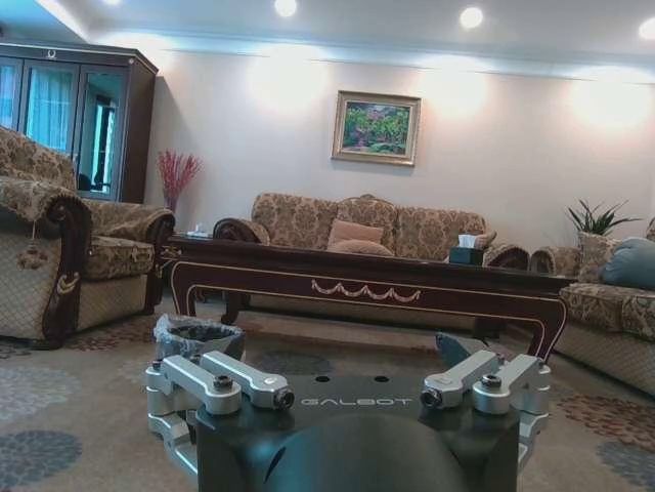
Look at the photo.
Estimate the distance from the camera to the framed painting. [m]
3.81 meters

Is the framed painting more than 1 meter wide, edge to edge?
no

